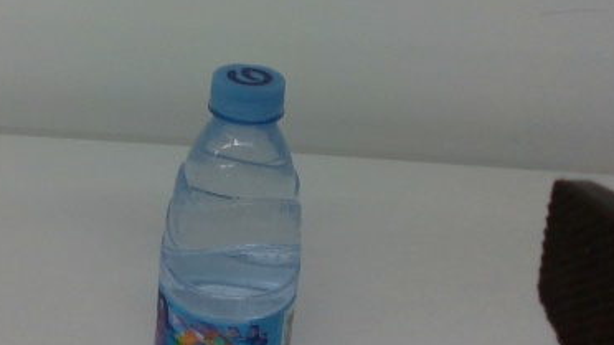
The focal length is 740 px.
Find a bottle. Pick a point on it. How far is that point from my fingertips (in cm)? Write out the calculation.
Where the fingertips would meet: pixel (261, 270), depth ≈ 11.9 cm
Bottle: pixel (231, 228), depth ≈ 34.9 cm
Ahead = object depth - fingertip depth = 34.9 - 11.9 = 23.0 cm
Right of the fingertips ≈ 0.1 cm
Down from the fingertips ≈ 4.3 cm
Total distance = √(ahead² + right² + down²) = √(23.0² + 0.1² + 4.3²) = 23.4 cm
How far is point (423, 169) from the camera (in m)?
0.623
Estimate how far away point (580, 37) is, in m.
0.644
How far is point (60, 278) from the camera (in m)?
0.450
